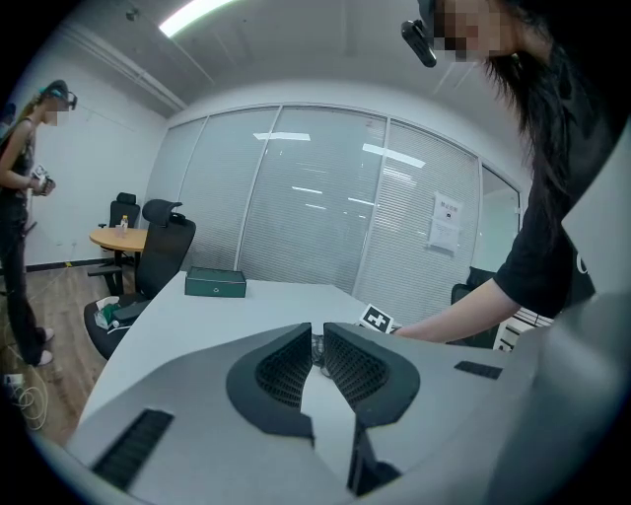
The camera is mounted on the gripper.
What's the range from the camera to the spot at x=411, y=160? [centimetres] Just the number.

108

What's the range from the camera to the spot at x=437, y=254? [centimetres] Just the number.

109

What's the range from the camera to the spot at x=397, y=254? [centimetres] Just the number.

114

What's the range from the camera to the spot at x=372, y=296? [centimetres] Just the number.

117

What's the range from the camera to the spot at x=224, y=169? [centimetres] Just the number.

128

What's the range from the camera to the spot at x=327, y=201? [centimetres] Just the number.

118

